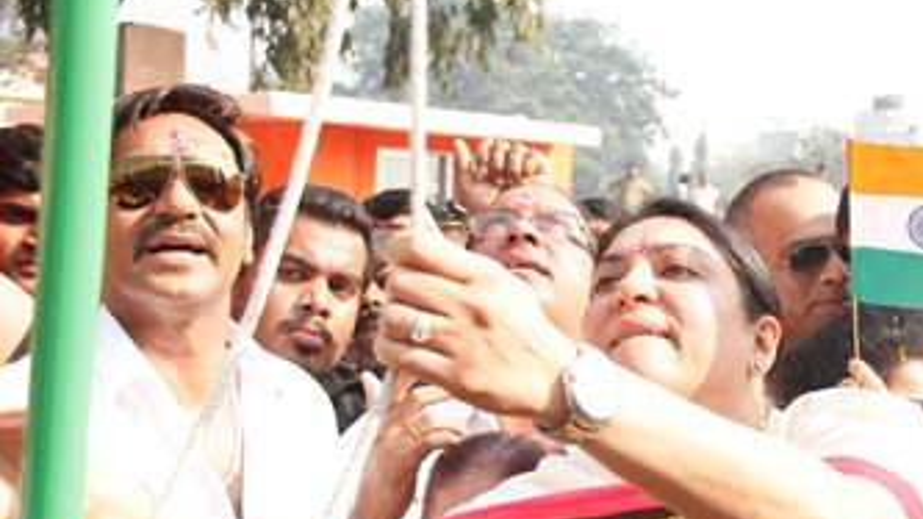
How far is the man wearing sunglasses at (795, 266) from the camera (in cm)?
405.5
